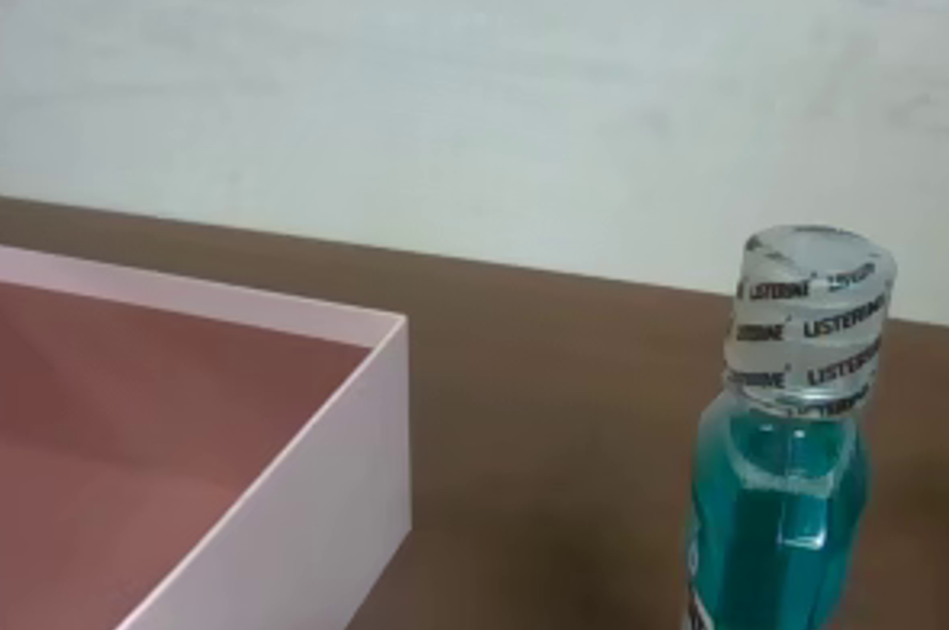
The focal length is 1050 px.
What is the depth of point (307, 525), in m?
0.313
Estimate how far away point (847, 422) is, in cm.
21.8
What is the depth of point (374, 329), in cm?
36.9
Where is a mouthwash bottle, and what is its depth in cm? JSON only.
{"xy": [760, 615], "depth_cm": 22.0}
